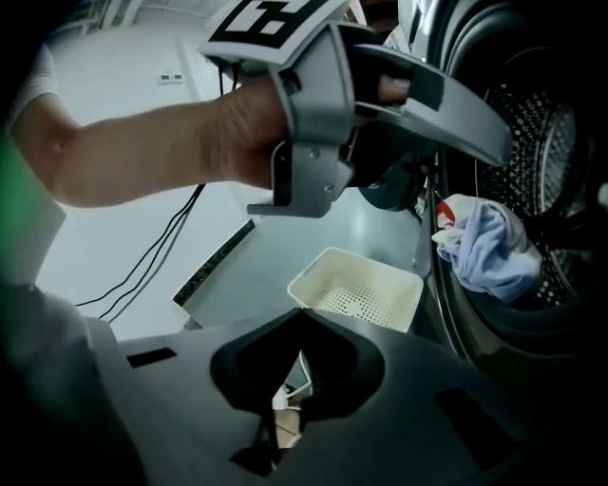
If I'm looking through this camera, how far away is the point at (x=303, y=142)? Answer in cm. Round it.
approx. 8 centimeters
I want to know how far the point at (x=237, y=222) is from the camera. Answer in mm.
approx. 1205 millimeters
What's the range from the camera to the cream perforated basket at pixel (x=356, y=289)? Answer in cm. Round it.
approx. 54 centimeters
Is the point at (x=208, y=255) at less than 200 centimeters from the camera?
yes
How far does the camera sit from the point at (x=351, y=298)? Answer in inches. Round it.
approx. 20 inches
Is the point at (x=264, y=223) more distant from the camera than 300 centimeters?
no
